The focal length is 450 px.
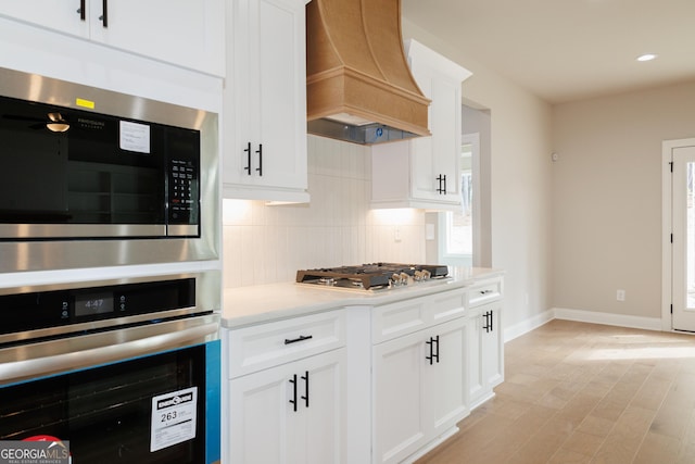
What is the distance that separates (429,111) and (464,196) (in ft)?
11.9

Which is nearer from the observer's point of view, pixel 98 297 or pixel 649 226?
pixel 98 297

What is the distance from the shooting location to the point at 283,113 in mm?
2141

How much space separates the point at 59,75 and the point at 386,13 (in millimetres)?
2105

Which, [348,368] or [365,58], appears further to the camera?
[365,58]

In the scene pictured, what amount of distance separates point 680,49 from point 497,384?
3.48 meters

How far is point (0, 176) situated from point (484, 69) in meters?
4.38

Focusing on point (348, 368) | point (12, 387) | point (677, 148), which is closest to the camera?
point (12, 387)

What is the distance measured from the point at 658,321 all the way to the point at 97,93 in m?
6.13

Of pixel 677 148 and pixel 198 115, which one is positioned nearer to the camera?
pixel 198 115

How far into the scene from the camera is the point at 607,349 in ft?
14.9

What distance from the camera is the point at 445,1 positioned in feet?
10.6

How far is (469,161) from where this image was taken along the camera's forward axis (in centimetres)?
654

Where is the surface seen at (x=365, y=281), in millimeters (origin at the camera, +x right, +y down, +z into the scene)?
(87, 244, 2219)

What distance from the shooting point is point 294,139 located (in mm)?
2188

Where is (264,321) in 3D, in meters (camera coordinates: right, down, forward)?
(-0.31, 0.33, 1.68)

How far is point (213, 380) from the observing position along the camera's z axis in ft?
4.82

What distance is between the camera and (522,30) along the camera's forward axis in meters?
3.79

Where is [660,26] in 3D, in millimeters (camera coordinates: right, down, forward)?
(2560, -1677, 3715)

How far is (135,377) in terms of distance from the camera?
4.23ft

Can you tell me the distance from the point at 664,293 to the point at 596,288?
0.70 meters

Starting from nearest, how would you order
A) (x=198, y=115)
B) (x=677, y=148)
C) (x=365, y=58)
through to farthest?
1. (x=198, y=115)
2. (x=365, y=58)
3. (x=677, y=148)

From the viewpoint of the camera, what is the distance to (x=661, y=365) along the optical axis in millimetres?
4023
